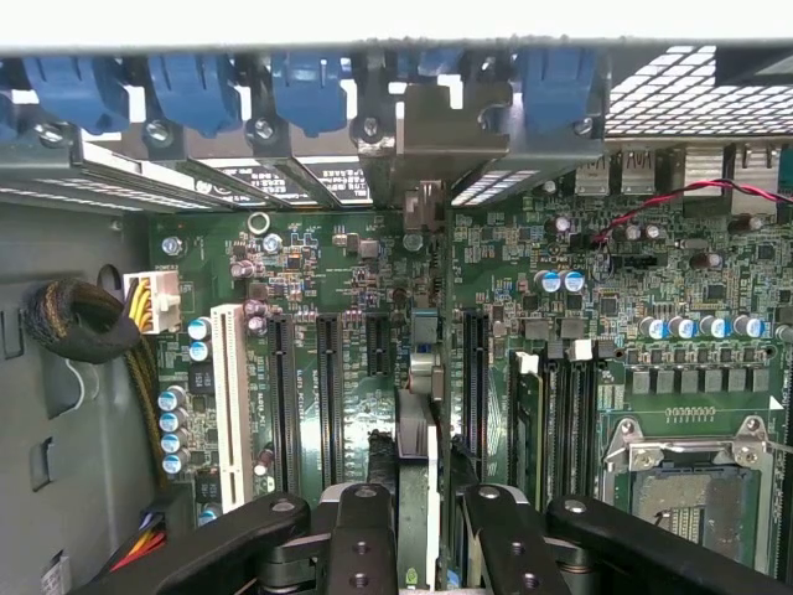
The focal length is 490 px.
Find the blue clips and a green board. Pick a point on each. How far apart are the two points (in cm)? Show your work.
Blue clips: at (310, 92), depth: about 8.1 cm
Green board: at (347, 286), depth: about 20.6 cm
Offset in the image plane: about 2.9 cm
Depth offset = 20.6 - 8.1 = 12.5 cm
Straight-line distance = sqrt(offset in the image plane^2 + depth offset^2) = sqrt(2.9^2 + 12.5^2) = 12.8 cm
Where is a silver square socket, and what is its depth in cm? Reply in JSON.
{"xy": [688, 477], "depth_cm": 21.3}
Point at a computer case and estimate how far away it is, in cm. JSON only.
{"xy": [74, 409], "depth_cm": 16.6}
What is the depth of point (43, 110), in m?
0.090
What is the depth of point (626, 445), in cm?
21.2
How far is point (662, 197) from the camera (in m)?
0.173
